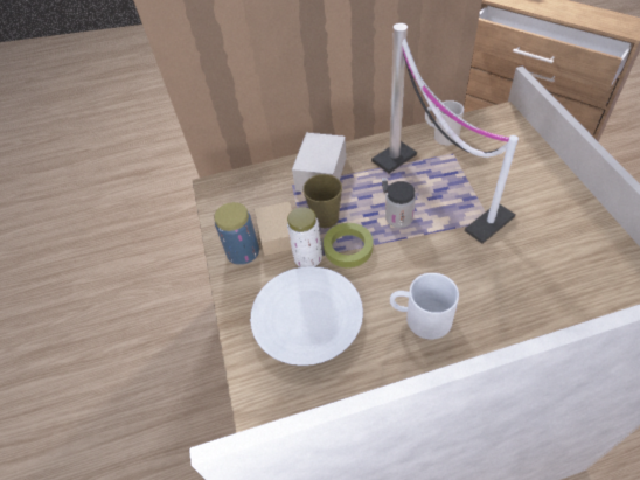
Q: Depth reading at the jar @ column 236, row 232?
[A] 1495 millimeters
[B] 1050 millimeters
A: [B]
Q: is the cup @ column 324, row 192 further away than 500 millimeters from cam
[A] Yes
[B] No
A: [A]
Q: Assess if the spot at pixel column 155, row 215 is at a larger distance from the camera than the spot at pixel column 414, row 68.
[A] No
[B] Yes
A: [B]
